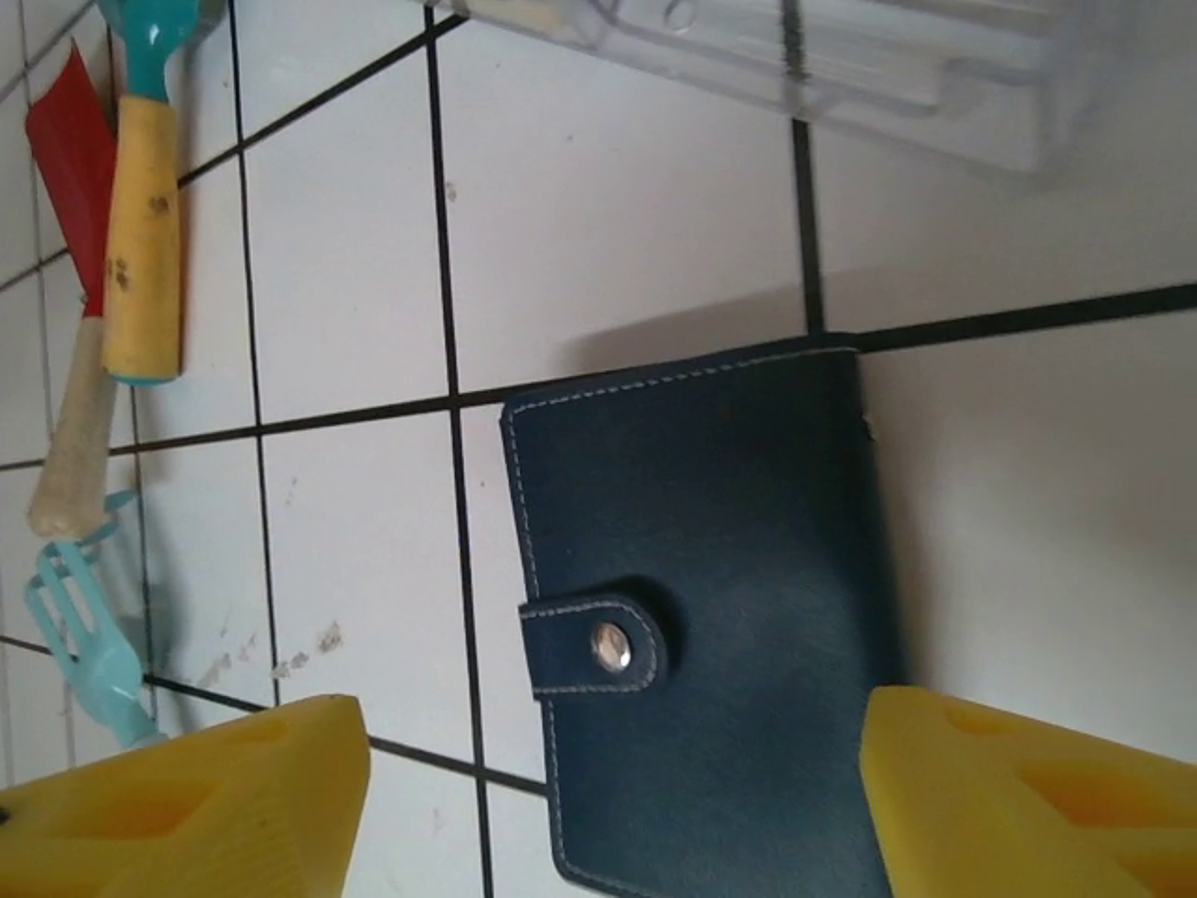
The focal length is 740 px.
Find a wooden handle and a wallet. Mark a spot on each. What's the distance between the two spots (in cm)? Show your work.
Wooden handle: pixel (143, 309), depth ≈ 26.8 cm
Wallet: pixel (707, 618), depth ≈ 13.4 cm
Difference in the image plane ≈ 20.4 cm
Depth difference = 26.8 - 13.4 = 13.4 cm
Straight-line distance = √(difference in the image plane² + depth difference²) = √(20.4² + 13.4²) = 24.4 cm
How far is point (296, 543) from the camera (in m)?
0.246
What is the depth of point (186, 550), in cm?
29.3
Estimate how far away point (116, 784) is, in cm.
6.9
